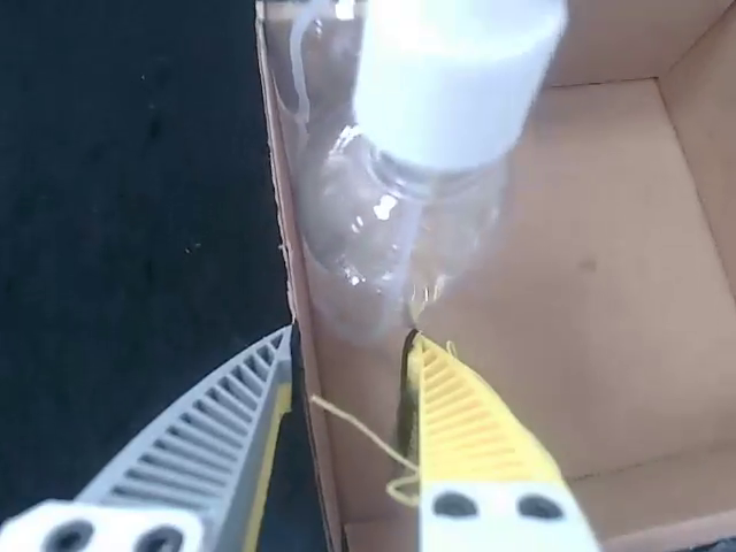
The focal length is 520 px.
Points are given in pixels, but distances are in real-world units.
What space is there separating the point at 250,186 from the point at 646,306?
6.21 inches

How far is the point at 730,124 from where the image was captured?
7.65 inches

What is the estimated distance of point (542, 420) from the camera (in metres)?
0.18

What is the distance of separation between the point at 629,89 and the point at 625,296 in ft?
0.30

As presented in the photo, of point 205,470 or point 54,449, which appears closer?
point 205,470

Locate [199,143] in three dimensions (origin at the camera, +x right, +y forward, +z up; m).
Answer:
(-0.059, 0.200, 0.048)

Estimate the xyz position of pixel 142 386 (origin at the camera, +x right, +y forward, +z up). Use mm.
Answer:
(-71, 175, -39)

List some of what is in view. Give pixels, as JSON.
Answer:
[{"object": "box wall", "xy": [289, 242]}]

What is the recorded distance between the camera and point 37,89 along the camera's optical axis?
0.21 meters

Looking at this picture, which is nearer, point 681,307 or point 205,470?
point 205,470

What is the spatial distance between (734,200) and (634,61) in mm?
67

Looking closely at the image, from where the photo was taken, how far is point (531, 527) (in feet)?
0.24

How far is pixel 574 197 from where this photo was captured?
0.692 ft

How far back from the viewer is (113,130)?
0.661ft

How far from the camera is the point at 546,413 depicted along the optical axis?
0.18m

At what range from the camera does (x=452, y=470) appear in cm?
8.8

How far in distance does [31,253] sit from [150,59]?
3.47 inches
